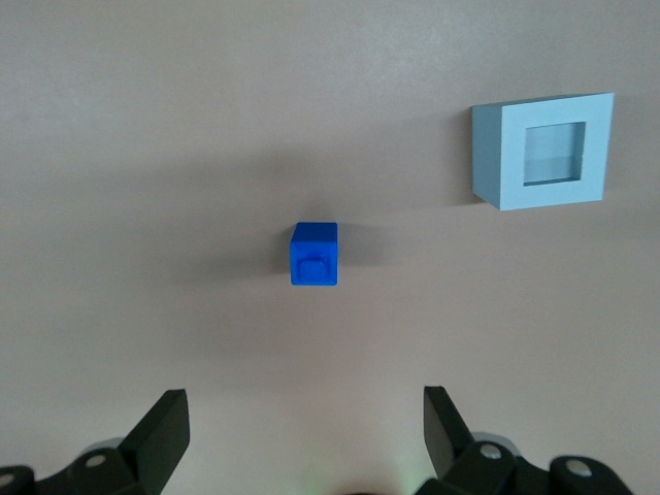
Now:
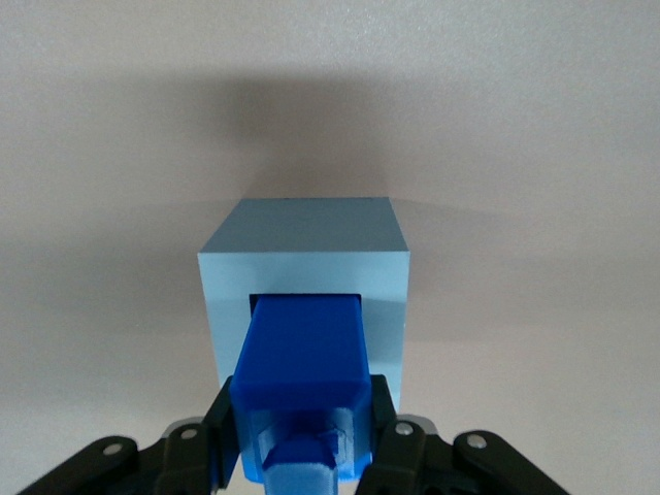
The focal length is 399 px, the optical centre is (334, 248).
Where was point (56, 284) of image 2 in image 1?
[351, 181]
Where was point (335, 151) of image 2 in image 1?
[532, 68]
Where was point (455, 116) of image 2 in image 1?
[603, 36]
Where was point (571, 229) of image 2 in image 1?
out of view
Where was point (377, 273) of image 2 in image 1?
[597, 107]
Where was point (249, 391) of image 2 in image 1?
moved
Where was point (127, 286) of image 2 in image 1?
[397, 176]
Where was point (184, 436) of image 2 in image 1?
on the gripper
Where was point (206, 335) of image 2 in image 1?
[444, 206]
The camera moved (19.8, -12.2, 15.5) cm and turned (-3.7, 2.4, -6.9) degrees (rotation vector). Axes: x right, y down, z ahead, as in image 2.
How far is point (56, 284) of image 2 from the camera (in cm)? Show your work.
Same point in image 1: (351, 181)
Lens distortion: small
Corrected for the turn = (351, 181) rotated by (3.7, -2.4, 6.9) degrees = (344, 156)
Parallax in x = 344 - 56 = 288 px
Pixels from centre = 344 - 334 = 10 px
Depth = (focal length * move right - pixels from centre * move ahead) / parallax = (399 * 19.8 - 10 * 15.5) / 288 = (7900.2 - 155) / 288 = 7745.2 / 288 = 26.9 cm
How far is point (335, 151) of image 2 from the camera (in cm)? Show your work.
Same point in image 1: (532, 68)
Lens distortion: small
Corrected for the turn = (532, 68) rotated by (3.7, -2.4, 6.9) degrees = (539, 65)
Parallax in x = 539 - 335 = 204 px
Pixels from centre = 539 - 334 = 205 px
Depth = (focal length * move right - pixels from centre * move ahead) / parallax = (399 * 19.8 - 205 * 15.5) / 204 = (7900.2 - 3177.5) / 204 = 4722.7 / 204 = 23.2 cm
